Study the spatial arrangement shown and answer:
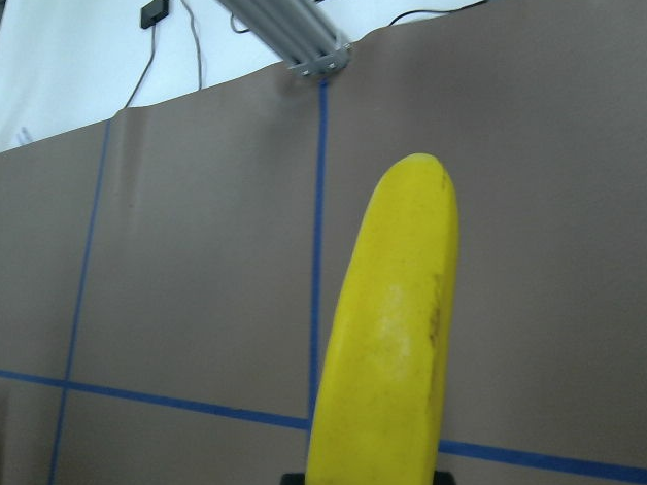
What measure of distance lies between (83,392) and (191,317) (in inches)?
7.47

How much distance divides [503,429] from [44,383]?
57.8 cm

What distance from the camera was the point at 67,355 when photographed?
0.624m

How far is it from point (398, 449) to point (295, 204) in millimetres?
399

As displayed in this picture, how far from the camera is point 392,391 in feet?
0.400

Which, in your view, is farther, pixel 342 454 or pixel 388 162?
pixel 388 162

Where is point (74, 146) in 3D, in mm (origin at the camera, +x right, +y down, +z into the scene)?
(-381, -147, 728)

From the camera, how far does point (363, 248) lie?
15.3 cm

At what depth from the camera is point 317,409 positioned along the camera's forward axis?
0.133 meters

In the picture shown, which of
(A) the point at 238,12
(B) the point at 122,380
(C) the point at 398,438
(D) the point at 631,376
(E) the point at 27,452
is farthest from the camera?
(E) the point at 27,452

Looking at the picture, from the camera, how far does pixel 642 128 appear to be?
0.361 meters

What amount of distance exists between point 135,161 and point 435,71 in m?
0.414

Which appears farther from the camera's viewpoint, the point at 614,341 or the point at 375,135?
the point at 375,135

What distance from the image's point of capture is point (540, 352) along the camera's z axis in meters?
0.361

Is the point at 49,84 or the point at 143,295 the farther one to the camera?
the point at 49,84

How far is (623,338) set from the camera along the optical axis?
337 millimetres

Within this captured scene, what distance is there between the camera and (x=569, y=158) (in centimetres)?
38.2

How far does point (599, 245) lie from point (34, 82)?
114.6 centimetres

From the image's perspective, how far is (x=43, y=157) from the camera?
764 mm

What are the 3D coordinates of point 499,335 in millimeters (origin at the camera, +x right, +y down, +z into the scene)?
(139, 74, 377)

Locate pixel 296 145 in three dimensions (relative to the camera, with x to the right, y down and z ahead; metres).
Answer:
(-0.030, -0.106, 0.520)

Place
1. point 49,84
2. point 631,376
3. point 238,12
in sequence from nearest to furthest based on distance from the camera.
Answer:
point 631,376 < point 238,12 < point 49,84

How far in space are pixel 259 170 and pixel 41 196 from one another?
42.1cm
